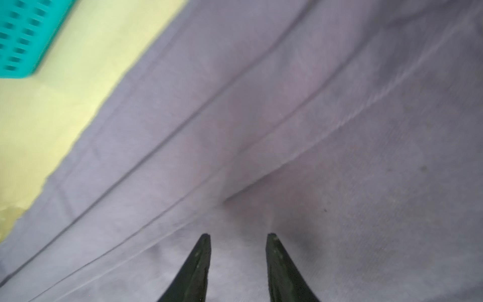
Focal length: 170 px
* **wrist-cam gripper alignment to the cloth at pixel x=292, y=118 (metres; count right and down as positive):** (0.035, -0.055)
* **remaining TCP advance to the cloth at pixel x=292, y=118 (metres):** 0.041
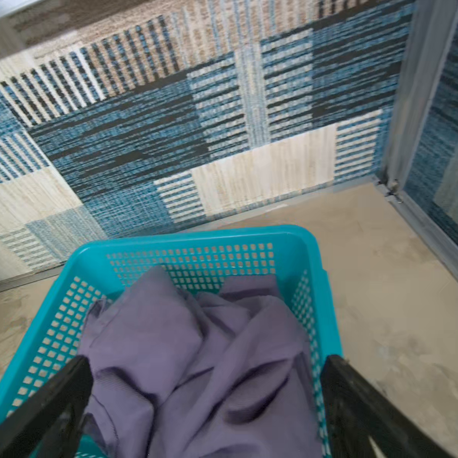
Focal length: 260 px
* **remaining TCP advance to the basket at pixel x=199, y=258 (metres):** 0.248
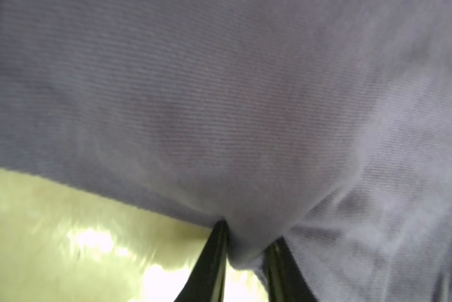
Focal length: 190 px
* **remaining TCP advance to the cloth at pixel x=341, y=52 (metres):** 0.027
